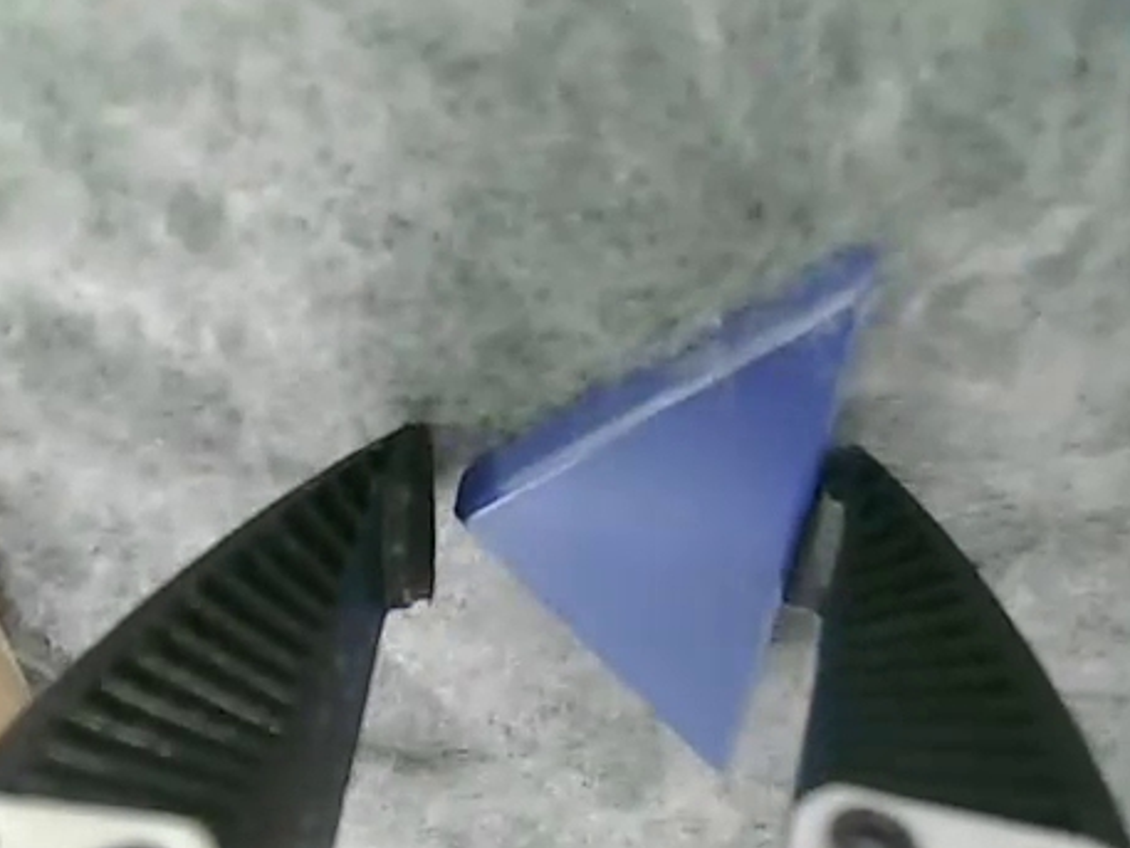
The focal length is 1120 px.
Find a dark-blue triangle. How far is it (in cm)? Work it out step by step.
Position in the image: (686, 488)
Edge pixels: (529, 430), (806, 512)
Span in the image = √((806 − 529)² + (512 − 430)²) = 289 px
Actual span ≈ 2.9 cm
Distance from the camera = focal length × actual span / span in the image = 1120 × 2.9 / 289 = 11.2 cm
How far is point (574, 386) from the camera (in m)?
0.113
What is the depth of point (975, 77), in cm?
8.9
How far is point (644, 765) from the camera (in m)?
0.150
